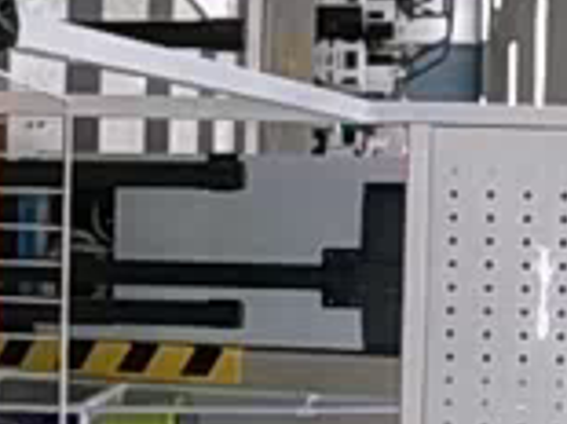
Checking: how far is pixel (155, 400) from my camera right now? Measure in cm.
The depth is 217.2 cm.
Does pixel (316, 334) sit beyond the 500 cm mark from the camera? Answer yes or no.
no
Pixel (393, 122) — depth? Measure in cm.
Estimated at 55.4 cm.
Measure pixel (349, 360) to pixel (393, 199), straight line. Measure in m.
It comes to 0.822 m.
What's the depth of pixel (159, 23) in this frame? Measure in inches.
Looks like 69.2 in.
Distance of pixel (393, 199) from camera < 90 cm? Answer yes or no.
no
